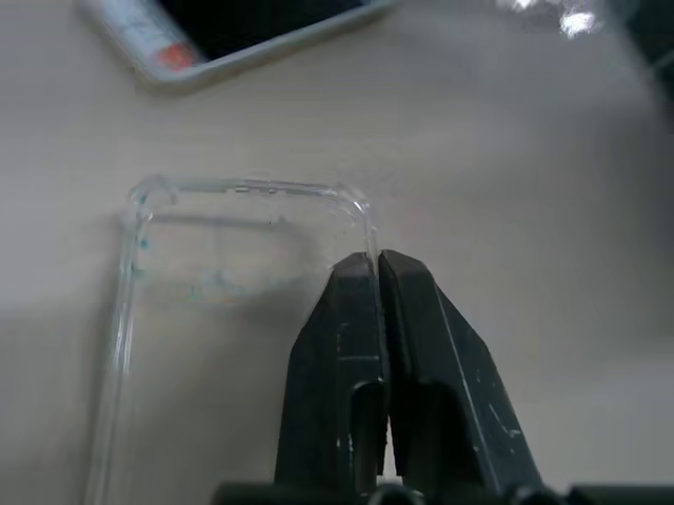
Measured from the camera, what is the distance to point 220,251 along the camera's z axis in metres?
0.114

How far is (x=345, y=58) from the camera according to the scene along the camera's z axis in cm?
15.9

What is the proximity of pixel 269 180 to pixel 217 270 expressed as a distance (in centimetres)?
3.3

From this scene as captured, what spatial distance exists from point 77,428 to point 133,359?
0.018m

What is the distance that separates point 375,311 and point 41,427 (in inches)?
2.99

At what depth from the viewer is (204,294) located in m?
0.108

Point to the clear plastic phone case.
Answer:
(228,263)

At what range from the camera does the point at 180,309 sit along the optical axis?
0.105 metres

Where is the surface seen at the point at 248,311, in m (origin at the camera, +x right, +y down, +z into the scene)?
(-0.023, 0.015, 0.110)

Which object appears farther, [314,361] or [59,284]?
[59,284]

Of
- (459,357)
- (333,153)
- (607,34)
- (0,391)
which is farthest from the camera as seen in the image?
(607,34)

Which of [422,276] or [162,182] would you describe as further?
[162,182]

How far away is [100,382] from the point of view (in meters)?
0.093

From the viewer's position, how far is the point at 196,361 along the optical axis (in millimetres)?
101

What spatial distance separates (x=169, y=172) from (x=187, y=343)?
1.98 inches

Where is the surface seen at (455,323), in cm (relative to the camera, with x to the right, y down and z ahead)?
(2.0, 1.2, 7.0)

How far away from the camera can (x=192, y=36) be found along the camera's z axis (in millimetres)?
141

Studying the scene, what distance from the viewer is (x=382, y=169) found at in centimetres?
14.0
